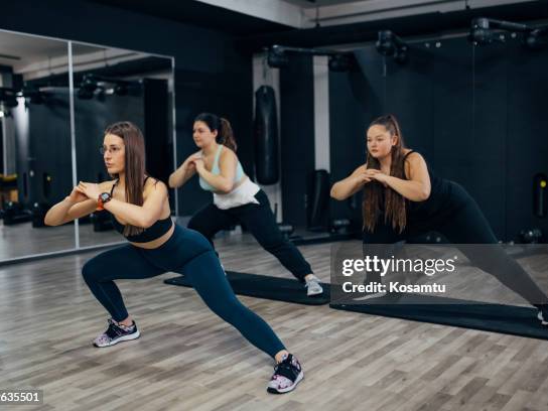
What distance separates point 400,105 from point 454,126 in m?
0.54

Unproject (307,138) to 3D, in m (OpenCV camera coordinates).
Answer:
(0.39, -0.78, 7.19)

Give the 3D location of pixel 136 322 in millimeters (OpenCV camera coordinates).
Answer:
(-692, 590, 3114)

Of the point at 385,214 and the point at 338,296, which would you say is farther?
the point at 338,296

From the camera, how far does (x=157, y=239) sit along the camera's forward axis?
236 cm

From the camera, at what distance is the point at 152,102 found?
6.09 meters

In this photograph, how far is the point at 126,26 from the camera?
5.70 meters

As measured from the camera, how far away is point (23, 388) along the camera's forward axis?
87.8 inches

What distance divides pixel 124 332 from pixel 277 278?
5.01 feet

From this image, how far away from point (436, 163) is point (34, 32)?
11.6 ft

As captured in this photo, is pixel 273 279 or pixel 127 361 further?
pixel 273 279

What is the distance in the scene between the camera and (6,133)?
4863 mm

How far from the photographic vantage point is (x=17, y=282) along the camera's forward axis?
4.20 m

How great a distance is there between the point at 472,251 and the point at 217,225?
1.50 meters

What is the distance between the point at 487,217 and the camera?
5259 mm

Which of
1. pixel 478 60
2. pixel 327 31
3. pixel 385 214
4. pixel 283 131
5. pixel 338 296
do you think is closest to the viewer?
pixel 385 214

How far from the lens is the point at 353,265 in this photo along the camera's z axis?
15.3ft

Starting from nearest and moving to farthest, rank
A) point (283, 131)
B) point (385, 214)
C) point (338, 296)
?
point (385, 214)
point (338, 296)
point (283, 131)

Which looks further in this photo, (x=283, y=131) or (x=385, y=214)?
(x=283, y=131)

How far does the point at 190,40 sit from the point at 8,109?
221cm

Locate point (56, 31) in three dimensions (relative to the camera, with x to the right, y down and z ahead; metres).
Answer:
(-1.80, -1.44, 5.13)

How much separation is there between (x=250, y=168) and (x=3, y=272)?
323 cm

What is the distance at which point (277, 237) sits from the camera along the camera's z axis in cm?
349
